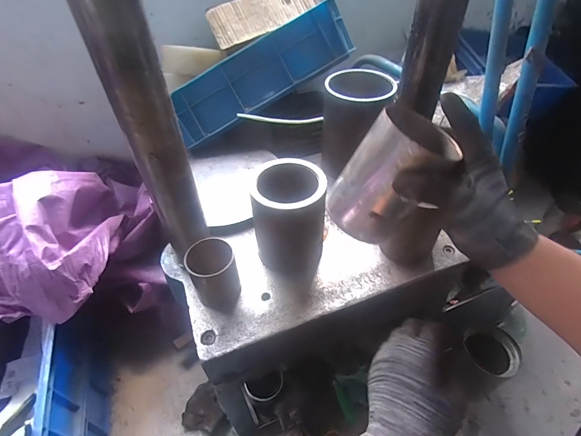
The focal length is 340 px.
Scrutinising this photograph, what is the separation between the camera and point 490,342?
760 mm

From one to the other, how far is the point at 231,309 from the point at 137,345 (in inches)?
20.10

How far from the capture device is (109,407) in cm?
80.2

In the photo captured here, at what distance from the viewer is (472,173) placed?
1.055 ft

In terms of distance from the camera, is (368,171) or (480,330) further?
(480,330)

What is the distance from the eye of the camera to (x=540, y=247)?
0.312 m

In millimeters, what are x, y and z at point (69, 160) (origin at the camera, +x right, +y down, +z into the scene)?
(-614, -159, 931)

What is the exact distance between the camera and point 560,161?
1292mm

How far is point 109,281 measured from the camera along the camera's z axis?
862 millimetres

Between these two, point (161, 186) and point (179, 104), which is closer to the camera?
point (161, 186)

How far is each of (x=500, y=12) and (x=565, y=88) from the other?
0.886 meters

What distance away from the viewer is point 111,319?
860 mm

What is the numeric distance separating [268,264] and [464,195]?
331 mm

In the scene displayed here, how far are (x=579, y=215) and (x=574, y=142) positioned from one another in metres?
0.359

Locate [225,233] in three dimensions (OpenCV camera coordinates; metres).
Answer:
(-0.117, 0.029, 0.607)

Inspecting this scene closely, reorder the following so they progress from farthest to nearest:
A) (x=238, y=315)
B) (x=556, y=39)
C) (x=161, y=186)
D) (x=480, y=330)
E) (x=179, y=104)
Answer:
(x=556, y=39) → (x=480, y=330) → (x=179, y=104) → (x=238, y=315) → (x=161, y=186)

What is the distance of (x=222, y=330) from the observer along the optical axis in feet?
1.594

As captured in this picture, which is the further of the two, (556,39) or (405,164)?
(556,39)

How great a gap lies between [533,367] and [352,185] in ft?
2.667

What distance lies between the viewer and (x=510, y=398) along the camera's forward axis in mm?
801

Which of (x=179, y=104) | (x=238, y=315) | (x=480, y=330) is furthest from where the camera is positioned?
(x=480, y=330)

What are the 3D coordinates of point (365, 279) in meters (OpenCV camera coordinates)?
(0.121, 0.100, 0.543)

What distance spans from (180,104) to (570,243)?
109.2 cm
